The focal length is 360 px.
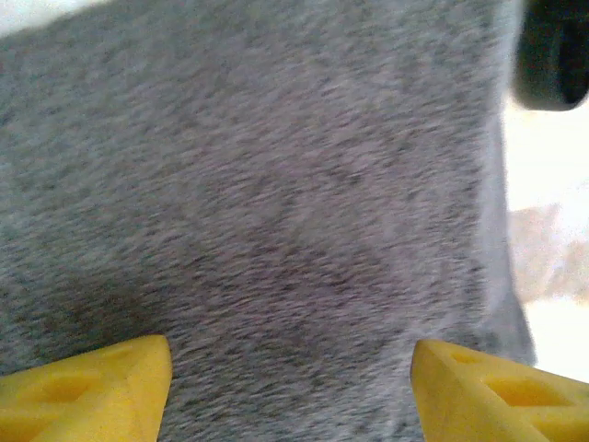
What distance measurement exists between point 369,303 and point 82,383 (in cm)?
8.6

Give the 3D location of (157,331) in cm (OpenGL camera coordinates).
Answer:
(-3.6, -3.0, -9.9)

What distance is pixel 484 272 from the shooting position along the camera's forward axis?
0.458 feet

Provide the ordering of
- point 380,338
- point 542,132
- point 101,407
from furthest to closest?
point 542,132, point 380,338, point 101,407

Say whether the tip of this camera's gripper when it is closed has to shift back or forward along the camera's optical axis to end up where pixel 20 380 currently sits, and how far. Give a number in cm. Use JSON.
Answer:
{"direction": "back", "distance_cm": 2.7}

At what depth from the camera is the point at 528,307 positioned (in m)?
0.22

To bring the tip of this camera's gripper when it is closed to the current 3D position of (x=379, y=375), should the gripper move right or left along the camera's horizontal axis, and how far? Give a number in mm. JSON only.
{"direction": "right", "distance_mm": 32}

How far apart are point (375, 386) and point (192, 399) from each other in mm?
64

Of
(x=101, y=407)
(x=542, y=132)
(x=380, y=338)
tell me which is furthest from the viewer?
(x=542, y=132)

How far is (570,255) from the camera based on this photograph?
0.739 ft

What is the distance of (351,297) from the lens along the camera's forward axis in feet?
0.39

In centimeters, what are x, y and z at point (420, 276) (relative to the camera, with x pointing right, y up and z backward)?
(4.6, -1.9, -12.7)

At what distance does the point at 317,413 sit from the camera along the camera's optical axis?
12.1cm

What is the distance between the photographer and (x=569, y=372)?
0.861 feet

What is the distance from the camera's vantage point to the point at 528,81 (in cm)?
16.4

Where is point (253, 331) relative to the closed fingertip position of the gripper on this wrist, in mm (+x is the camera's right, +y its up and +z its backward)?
(-11, 2, -15)

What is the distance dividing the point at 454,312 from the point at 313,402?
0.06 m

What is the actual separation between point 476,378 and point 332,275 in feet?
0.17

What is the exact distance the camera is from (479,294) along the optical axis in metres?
0.14

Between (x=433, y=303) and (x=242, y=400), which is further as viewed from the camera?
(x=433, y=303)

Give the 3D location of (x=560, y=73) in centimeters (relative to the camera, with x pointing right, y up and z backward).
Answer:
(11.8, 6.5, -15.5)

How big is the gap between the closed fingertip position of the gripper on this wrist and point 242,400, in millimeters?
30

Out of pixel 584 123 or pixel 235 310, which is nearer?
pixel 235 310

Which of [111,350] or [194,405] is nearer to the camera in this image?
[111,350]

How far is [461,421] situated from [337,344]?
55mm

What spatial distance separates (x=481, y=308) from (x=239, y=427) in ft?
0.34

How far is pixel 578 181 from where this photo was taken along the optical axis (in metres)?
0.21
